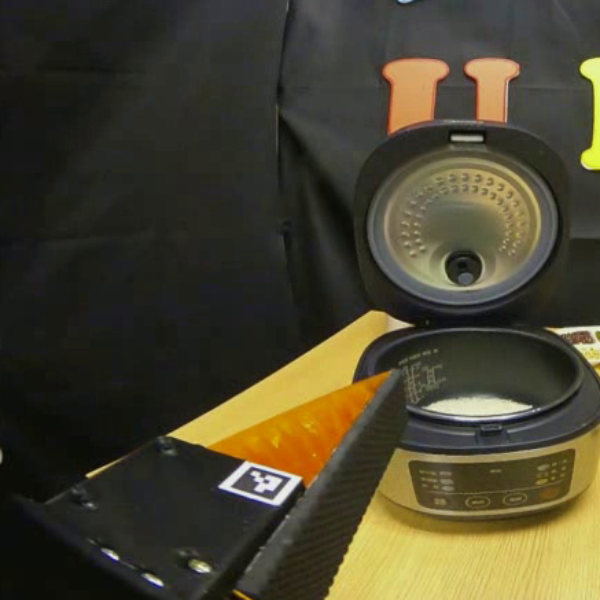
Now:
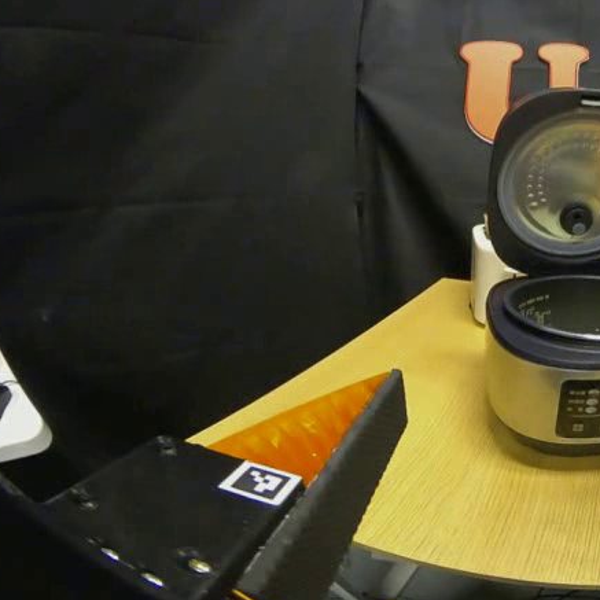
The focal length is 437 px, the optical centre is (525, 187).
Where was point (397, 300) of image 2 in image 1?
[327, 330]
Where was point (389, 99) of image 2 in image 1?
[311, 123]
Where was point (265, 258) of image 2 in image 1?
[193, 292]
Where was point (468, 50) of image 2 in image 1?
[391, 69]
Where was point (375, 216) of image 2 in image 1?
[303, 245]
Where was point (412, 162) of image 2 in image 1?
[335, 189]
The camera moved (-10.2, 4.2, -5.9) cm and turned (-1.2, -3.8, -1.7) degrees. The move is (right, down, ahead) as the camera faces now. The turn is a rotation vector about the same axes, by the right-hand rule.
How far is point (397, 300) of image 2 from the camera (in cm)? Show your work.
Match in image 1: (327, 330)
Lens distortion: too large to triangulate
Depth by eye ≈ 107.2 cm
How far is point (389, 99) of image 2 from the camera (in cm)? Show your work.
Match in image 1: (311, 123)
Lens distortion: too large to triangulate
Depth by eye ≈ 103.3 cm
